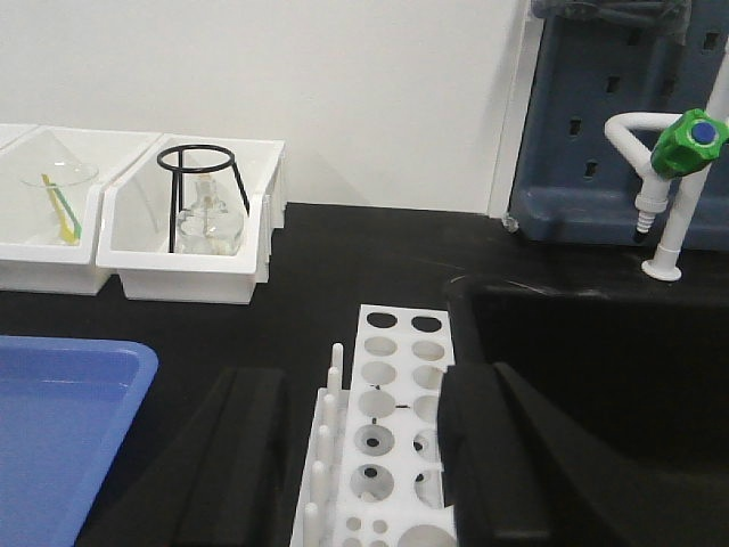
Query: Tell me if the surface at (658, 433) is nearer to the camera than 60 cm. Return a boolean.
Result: False
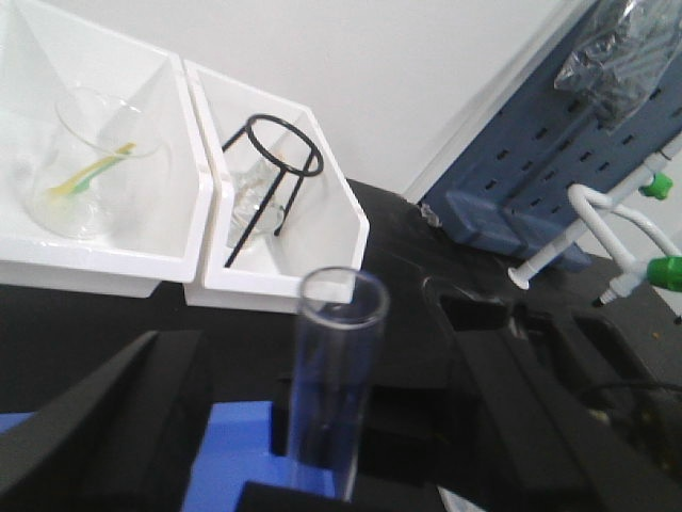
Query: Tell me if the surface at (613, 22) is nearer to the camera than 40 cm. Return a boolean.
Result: False
